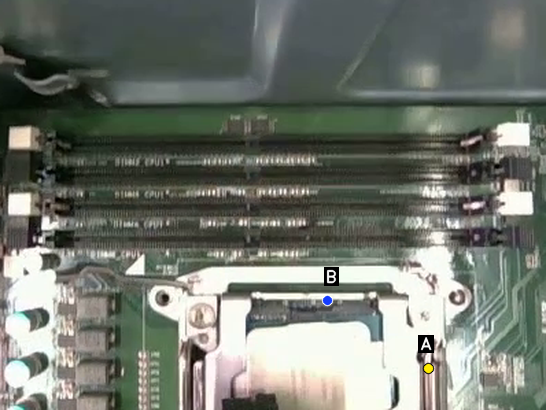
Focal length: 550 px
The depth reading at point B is 17.4 cm.
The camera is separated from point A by 17.2 cm.
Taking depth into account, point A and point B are 3.7 cm apart.
